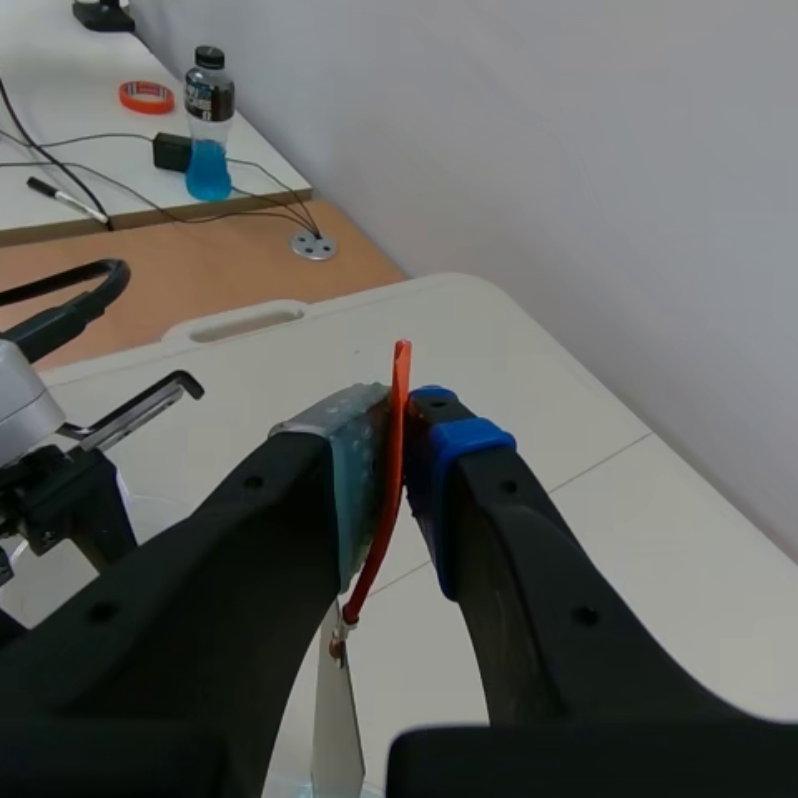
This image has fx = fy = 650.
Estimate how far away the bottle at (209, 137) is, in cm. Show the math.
Real size: about 22.0 cm
Endpoints: (209, 47), (209, 200)
Apparent size = 200 - 47 = 153 px
Distance = focal length * real size / apparent size = 650 * 22.0 / 153 = 93.5 cm
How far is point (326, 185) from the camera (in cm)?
109.8
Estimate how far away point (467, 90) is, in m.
0.805
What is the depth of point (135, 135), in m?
1.071
